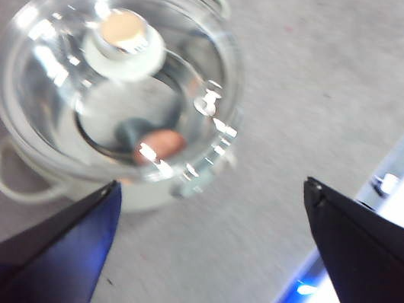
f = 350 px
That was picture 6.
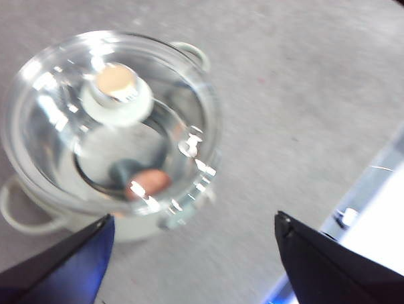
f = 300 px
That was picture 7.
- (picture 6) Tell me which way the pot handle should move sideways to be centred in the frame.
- right
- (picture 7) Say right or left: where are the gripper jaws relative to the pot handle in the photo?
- right
